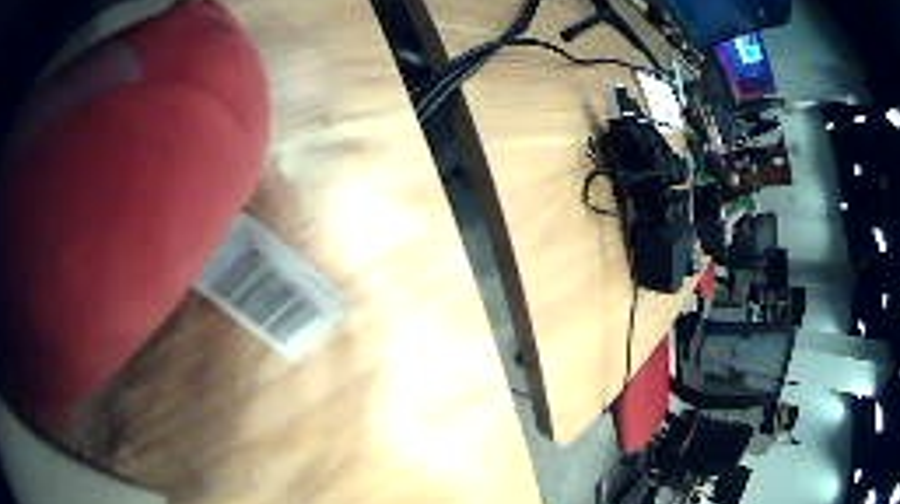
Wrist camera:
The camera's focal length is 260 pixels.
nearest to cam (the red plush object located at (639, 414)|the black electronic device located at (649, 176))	black electronic device
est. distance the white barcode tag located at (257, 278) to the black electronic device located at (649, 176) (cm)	30.0
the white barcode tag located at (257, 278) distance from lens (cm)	7.6
